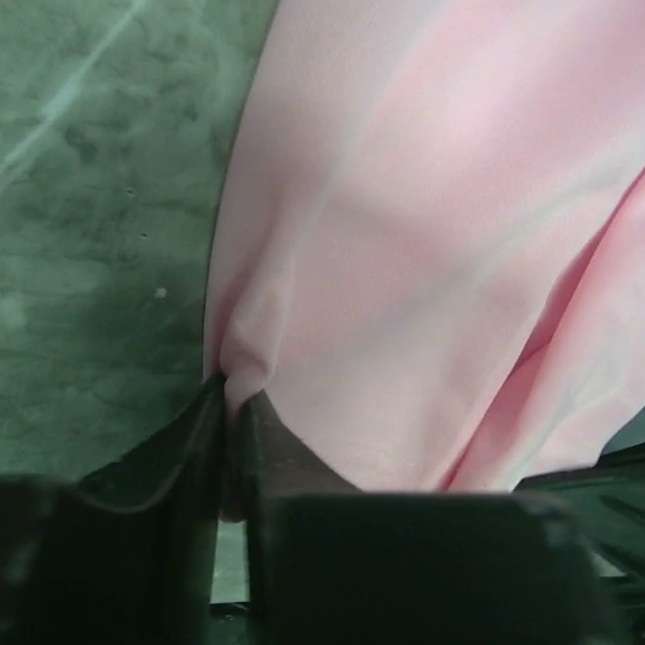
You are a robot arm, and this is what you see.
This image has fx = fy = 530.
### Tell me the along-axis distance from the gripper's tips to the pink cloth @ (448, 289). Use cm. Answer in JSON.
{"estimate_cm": 2.8}

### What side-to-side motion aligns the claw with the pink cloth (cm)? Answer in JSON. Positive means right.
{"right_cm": 6.4}

